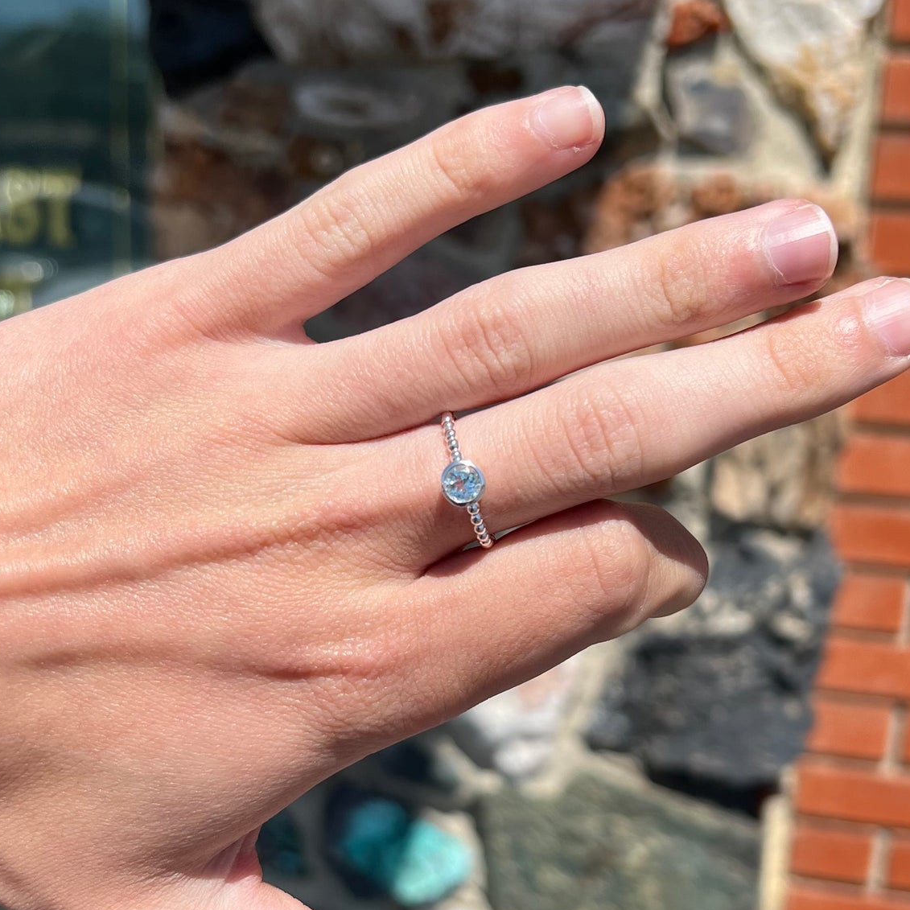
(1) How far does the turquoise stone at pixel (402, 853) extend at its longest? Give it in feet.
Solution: 0.5ft
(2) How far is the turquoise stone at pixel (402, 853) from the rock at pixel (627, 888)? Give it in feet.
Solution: 0.8ft
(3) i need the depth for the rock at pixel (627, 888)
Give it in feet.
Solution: 5.7ft
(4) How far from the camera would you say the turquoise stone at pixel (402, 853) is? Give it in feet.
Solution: 6.0ft
